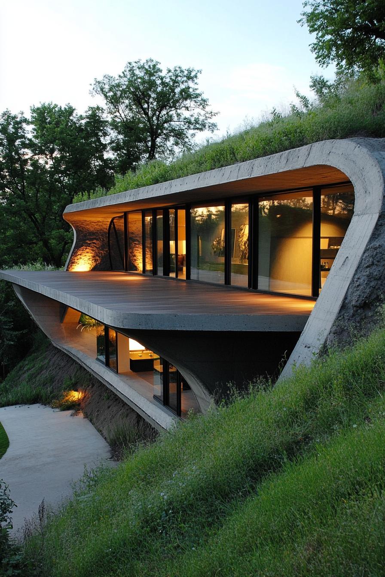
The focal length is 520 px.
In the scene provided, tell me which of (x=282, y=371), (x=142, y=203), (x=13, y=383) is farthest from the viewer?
(x=13, y=383)

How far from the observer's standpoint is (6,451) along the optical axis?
47.3ft

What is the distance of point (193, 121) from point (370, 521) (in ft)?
134

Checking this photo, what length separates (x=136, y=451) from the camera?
24.0 ft

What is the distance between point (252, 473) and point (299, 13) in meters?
20.8

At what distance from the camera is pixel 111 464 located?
41.2 feet

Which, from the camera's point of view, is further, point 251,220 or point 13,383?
point 13,383

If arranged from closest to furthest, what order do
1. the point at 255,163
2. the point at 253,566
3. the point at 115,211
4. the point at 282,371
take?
the point at 253,566
the point at 282,371
the point at 255,163
the point at 115,211

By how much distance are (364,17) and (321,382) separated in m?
16.2

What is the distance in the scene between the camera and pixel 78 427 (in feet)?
53.2

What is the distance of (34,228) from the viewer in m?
34.1

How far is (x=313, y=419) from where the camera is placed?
4.87 meters

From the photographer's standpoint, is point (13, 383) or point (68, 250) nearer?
point (13, 383)

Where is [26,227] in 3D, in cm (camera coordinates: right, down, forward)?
(-1065, -394, 3338)

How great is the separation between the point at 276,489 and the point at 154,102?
40.1m

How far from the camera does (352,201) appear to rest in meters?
9.40

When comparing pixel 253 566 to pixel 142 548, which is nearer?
pixel 253 566

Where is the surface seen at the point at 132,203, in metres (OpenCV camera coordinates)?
(-1.85, -2.66, 16.17)

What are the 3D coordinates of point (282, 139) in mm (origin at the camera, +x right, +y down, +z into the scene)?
(1677, -2768, 9625)

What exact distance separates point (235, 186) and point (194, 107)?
107ft

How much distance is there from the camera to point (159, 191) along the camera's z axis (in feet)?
44.6

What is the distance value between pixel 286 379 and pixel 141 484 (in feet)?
7.09

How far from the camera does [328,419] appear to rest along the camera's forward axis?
4.79 meters
